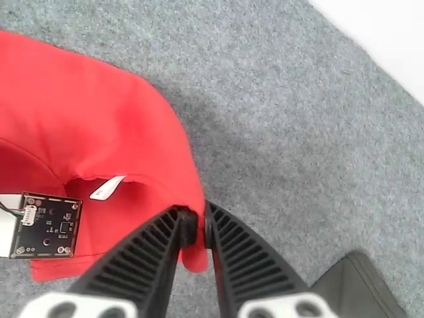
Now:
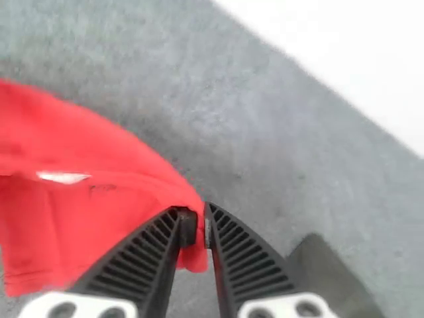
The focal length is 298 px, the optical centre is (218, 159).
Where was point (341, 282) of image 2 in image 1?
[381, 306]
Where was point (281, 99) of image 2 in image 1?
[342, 95]
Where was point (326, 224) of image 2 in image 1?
[373, 240]
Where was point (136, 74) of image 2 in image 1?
[184, 55]
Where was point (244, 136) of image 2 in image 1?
[295, 135]
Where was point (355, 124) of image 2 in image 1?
out of view
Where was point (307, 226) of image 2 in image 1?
[351, 241]
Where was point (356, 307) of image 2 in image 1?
out of view
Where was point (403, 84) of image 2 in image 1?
out of view
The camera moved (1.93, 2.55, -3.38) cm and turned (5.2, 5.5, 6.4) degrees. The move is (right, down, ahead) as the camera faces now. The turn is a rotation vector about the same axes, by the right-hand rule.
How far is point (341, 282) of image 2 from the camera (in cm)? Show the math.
Same point in image 1: (381, 306)
Lens distortion: small
Corrected for the turn = (381, 306) rotated by (-5.2, -5.5, -6.4) degrees = (369, 315)
Disparity in y = 315 - 282 = 33 px
Pixels from centre = 315 - 159 = 156 px
Depth = (focal length * move down - pixels from centre * move ahead) / disparity = (298 * 2.55 - 156 * (-3.38)) / 33 = (759.9 - (-527.28)) / 33 = 1287.18 / 33 = 39.0 cm
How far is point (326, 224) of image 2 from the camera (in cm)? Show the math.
Same point in image 1: (373, 240)
Lens distortion: small
Corrected for the turn = (373, 240) rotated by (-5.2, -5.5, -6.4) degrees = (351, 249)
Disparity in x = 351 - 326 = 25 px
Pixels from centre = 351 - 218 = 133 px
Depth = (focal length * move right - pixels from centre * move ahead) / disparity = (298 * 1.93 - 133 * (-3.38)) / 25 = (575.14 - (-449.54)) / 25 = 1024.68 / 25 = 41.0 cm
